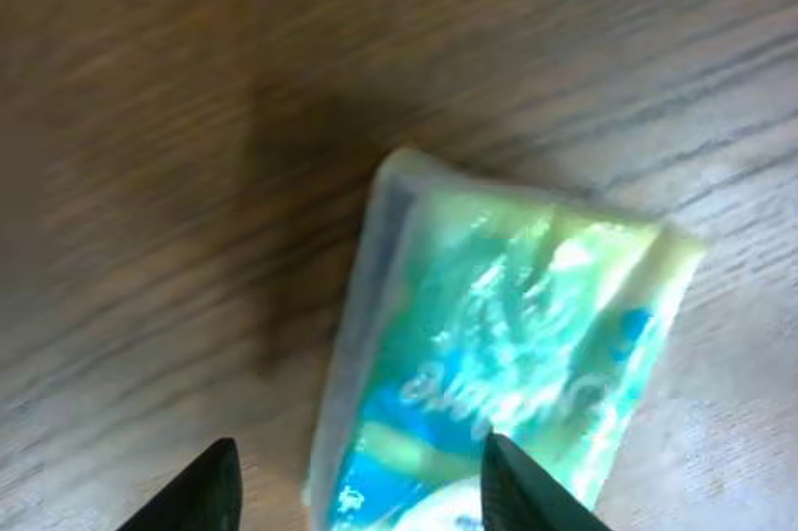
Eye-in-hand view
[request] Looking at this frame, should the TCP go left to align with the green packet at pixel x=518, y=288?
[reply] no
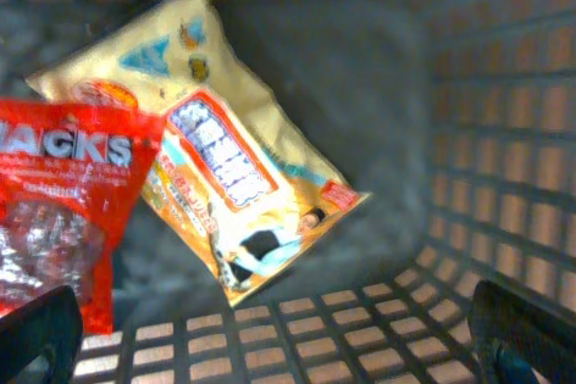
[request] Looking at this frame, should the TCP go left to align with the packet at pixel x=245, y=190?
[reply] yes
